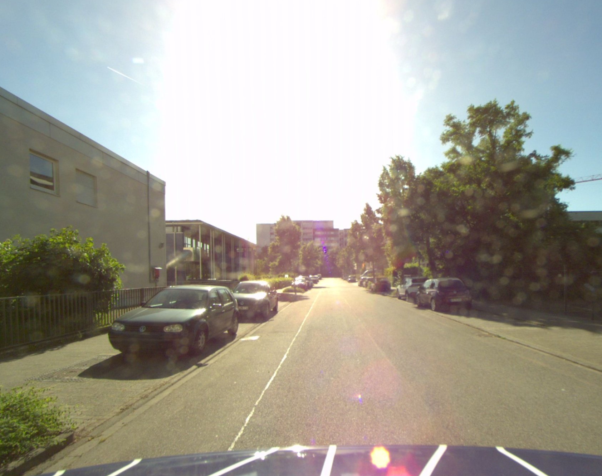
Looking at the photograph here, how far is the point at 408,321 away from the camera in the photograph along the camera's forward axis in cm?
1200

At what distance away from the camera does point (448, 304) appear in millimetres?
13333

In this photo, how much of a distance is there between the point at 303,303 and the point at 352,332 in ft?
36.0

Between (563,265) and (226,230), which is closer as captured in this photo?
(563,265)

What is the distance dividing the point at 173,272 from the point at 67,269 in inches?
993

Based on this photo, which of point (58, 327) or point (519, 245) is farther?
point (519, 245)

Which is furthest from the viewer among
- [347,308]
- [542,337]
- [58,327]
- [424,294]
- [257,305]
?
[347,308]

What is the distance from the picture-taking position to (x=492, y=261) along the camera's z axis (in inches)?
735

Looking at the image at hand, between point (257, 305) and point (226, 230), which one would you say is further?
point (226, 230)

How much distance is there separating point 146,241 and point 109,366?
1624 centimetres

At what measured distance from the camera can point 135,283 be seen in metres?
20.2

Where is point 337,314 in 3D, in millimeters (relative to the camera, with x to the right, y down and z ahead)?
(1741, 3509, 14524)

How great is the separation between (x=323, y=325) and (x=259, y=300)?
3058mm

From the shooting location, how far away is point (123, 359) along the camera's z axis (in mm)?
6864

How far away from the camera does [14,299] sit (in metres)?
8.94

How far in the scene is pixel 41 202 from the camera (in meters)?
14.4

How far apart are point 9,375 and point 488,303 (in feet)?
65.4

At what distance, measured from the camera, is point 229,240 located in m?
48.7

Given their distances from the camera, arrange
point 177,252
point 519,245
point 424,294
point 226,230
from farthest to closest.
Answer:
1. point 226,230
2. point 177,252
3. point 519,245
4. point 424,294

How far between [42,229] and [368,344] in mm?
13838

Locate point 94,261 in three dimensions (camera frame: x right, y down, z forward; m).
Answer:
(-5.86, 0.76, 10.08)

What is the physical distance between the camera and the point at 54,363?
6.81m

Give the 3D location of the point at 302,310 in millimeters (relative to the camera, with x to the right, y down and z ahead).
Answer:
(151, 3735, 16454)
